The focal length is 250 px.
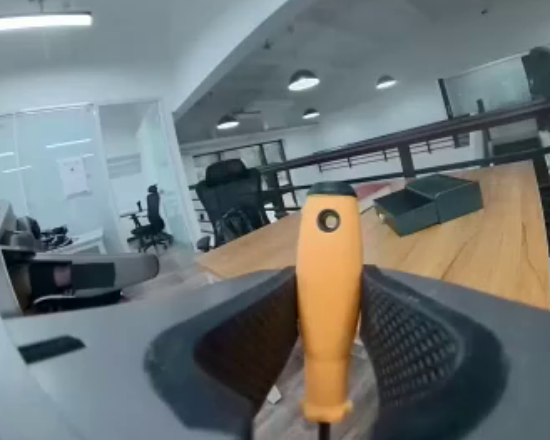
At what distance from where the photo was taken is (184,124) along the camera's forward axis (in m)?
5.621

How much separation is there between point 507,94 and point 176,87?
21.729 feet

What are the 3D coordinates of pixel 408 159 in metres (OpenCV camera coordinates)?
(0.736, -0.307, 1.242)

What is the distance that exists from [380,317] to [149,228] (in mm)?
5521

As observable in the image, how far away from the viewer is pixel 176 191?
3.943 metres

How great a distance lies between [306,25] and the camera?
3615 millimetres

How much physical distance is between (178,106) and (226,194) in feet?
7.446

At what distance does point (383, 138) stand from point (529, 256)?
3.874ft

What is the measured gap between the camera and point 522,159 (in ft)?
2.627

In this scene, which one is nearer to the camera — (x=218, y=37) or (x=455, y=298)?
(x=455, y=298)

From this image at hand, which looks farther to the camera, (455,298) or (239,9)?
(239,9)

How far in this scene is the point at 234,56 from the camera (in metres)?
2.181

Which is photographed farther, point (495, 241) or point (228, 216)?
point (228, 216)

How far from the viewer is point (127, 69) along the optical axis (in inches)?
121.36

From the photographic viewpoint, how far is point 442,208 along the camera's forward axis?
0.566 meters

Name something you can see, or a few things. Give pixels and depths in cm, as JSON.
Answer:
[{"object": "screwdriver", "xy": [328, 288], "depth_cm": 10.9}, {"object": "container", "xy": [432, 198], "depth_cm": 58.6}]

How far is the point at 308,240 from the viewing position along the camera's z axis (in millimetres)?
108

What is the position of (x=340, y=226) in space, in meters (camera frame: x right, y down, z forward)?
(0.026, 0.003, 0.103)
